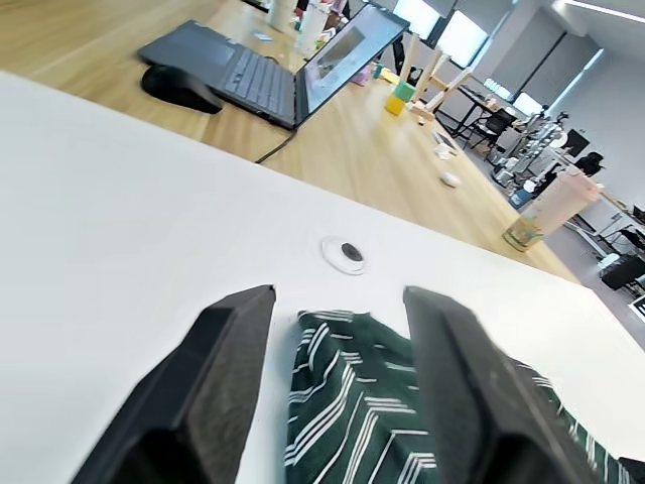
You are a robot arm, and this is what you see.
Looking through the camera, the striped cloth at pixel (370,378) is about 237 millimetres away.
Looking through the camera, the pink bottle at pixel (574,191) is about 564 millimetres away.
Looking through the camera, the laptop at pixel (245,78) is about 548 millimetres away.
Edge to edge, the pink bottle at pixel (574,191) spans 68 millimetres.
